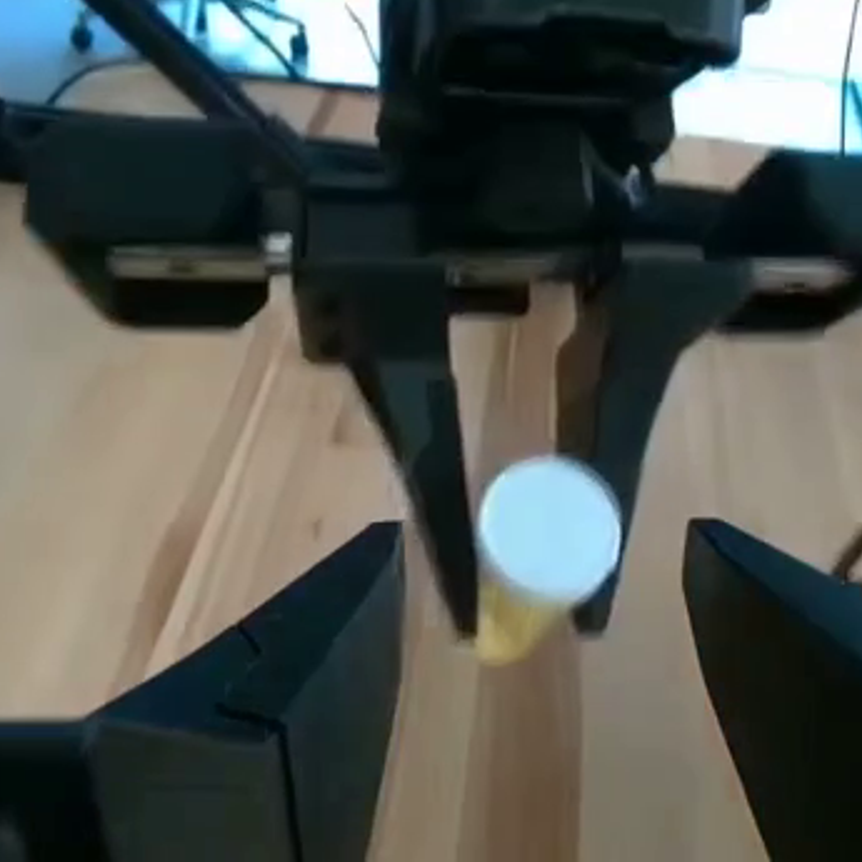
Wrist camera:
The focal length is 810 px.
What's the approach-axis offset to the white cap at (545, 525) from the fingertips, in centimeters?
3.7
